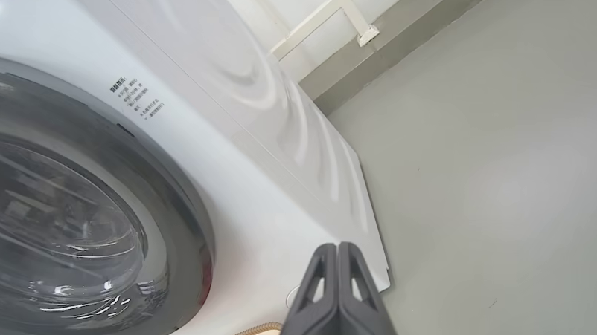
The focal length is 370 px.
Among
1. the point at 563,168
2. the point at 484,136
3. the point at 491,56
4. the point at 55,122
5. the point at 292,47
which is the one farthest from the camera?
the point at 292,47

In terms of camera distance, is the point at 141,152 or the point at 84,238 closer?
the point at 141,152

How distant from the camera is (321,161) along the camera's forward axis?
2.268ft

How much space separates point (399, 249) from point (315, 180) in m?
0.237

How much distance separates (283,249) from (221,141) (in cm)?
19.3

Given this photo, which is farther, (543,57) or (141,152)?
(543,57)

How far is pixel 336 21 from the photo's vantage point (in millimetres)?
1409

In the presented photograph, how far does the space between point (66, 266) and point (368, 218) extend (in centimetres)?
54.3

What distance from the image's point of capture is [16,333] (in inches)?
23.40

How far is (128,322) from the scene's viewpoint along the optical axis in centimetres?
59.3

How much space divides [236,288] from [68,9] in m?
0.422

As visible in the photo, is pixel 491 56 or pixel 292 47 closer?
pixel 491 56

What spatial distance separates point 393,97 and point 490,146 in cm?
45.4

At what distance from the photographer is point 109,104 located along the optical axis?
16.61 inches

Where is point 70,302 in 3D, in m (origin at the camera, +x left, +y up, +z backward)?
(0.383, -0.227, -0.606)

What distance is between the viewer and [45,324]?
604 millimetres

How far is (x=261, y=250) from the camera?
0.541 metres

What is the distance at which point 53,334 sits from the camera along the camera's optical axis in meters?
0.610

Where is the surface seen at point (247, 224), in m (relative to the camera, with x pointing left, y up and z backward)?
(0.071, -0.081, -0.512)

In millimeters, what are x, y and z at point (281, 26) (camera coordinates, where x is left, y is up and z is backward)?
(57, 490, -1379)

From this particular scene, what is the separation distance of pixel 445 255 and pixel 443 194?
0.148 m

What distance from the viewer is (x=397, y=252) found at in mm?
688

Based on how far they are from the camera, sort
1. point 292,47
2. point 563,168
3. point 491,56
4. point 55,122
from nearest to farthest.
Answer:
point 55,122
point 563,168
point 491,56
point 292,47
